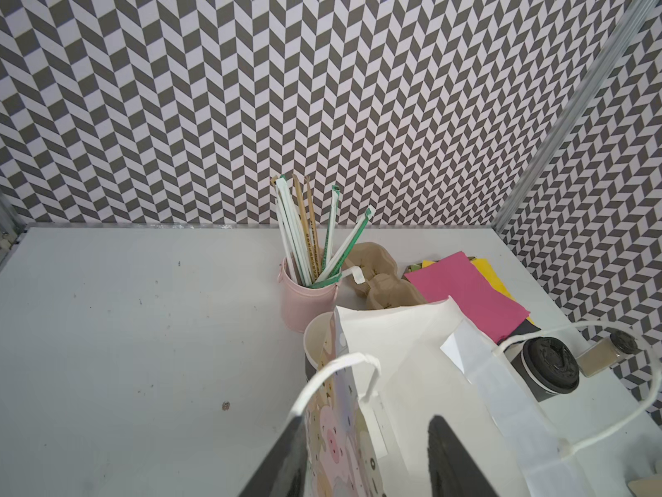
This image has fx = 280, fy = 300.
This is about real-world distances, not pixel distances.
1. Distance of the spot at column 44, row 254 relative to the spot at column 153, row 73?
34.6 centimeters
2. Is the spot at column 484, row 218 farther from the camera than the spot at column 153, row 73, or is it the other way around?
the spot at column 484, row 218
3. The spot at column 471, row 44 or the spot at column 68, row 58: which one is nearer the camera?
the spot at column 68, row 58
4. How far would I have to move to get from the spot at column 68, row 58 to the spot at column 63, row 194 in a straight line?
23.9 centimeters
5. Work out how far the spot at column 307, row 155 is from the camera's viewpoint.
64.0 centimeters
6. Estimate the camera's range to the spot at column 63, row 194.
60.0 centimeters
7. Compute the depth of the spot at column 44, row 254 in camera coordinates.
54.1 centimeters
